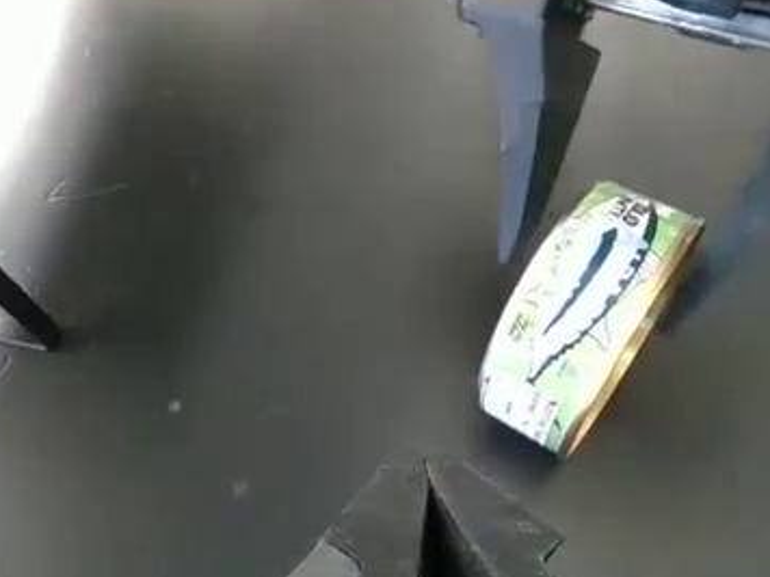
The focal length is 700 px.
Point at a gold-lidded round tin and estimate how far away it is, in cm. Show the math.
Pixel: (602, 275)
Edge pixels: (513, 429), (648, 197)
Span in pixels = √((648 - 513)² + (429 - 197)²) = 268 px
Actual span ≈ 7.8 cm
Distance = focal length × actual span / span in pixels = 700 × 7.8 / 268 = 20.4 cm
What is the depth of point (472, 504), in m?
0.085
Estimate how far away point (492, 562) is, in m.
0.070
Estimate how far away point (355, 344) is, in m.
0.280
